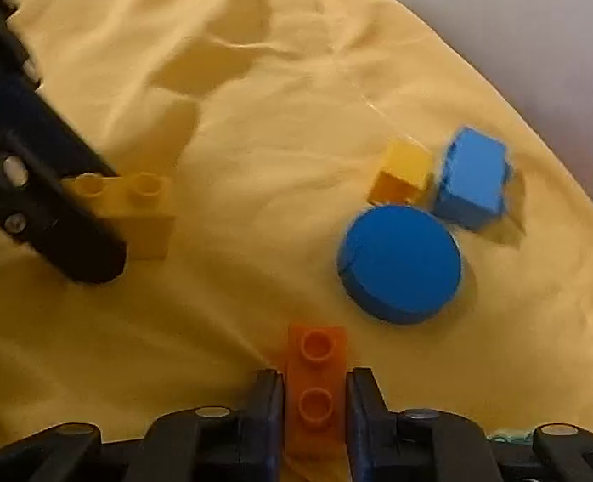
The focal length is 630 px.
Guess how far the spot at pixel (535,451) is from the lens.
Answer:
about 3.4 in
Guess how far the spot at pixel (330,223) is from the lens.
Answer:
about 7.2 in
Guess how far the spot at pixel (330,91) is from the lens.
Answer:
about 8.2 in
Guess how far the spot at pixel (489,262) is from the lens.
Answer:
about 7.3 in
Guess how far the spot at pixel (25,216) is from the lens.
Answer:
about 4.9 in
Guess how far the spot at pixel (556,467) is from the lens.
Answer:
about 3.0 in
